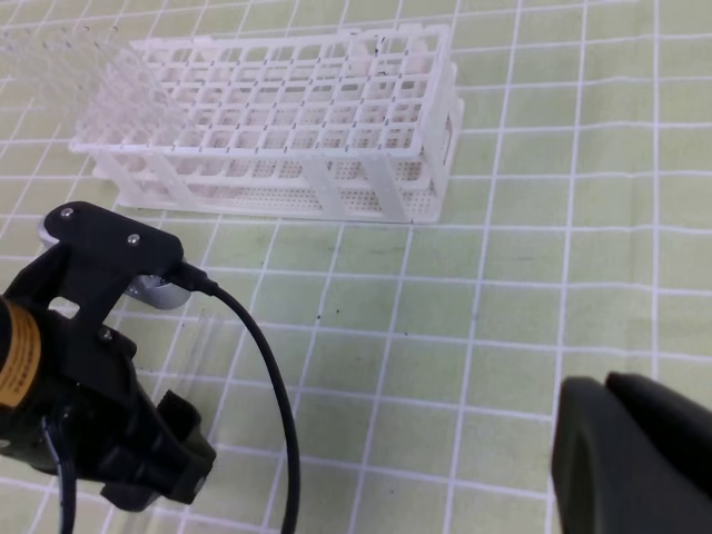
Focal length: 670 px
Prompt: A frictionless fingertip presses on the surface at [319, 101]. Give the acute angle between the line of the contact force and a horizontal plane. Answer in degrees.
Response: 88

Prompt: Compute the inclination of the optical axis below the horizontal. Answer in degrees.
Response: 55

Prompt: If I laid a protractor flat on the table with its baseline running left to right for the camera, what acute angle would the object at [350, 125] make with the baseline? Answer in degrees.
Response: 14

